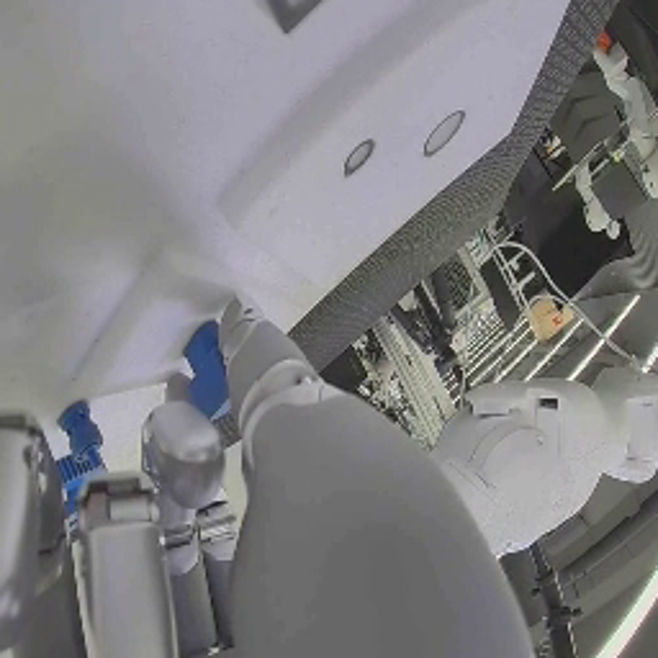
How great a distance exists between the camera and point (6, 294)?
0.057m

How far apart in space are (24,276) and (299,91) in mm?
74

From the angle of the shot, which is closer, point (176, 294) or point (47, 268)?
point (47, 268)

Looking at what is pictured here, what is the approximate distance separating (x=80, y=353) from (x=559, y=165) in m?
3.424

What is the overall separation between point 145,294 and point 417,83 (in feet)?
0.336

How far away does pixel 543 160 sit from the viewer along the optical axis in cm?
264.8

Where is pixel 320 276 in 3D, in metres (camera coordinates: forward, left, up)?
(0.208, 0.005, 0.025)

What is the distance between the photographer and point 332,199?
0.138 metres

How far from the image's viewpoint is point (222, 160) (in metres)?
0.086

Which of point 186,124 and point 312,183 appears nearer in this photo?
point 186,124

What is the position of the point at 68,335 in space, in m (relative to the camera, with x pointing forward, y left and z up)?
(0.084, 0.075, 0.003)

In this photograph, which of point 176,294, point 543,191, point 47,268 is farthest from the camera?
point 543,191

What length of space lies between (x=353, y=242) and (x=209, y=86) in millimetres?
139

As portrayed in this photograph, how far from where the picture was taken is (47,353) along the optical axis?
3.18 inches

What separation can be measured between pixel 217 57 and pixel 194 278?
0.066 m

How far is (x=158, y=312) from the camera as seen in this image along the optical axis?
11.3cm

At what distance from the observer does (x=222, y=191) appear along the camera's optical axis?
9.4 cm

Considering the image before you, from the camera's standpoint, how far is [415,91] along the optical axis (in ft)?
0.361

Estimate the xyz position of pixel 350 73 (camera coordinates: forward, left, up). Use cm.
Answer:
(9.0, -0.7, 5.7)

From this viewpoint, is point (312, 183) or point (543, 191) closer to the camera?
point (312, 183)

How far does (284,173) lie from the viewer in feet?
0.337

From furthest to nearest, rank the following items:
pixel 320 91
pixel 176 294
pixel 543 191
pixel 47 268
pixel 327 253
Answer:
pixel 543 191
pixel 327 253
pixel 176 294
pixel 320 91
pixel 47 268
